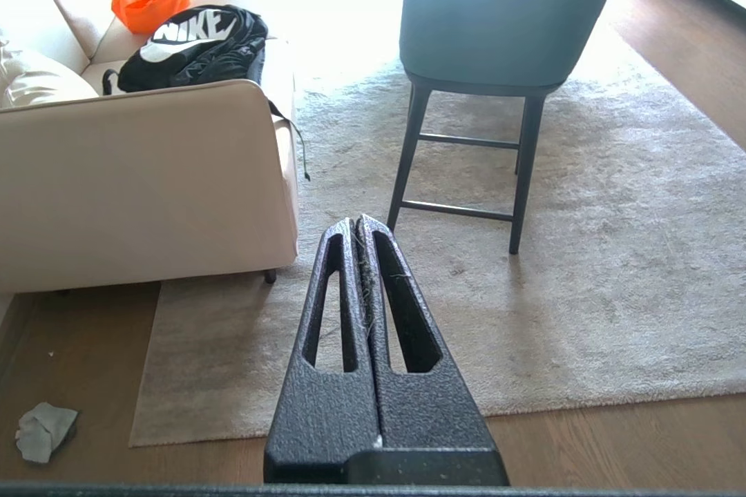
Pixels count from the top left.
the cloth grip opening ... 11.6 centimetres
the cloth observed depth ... 104.8 centimetres
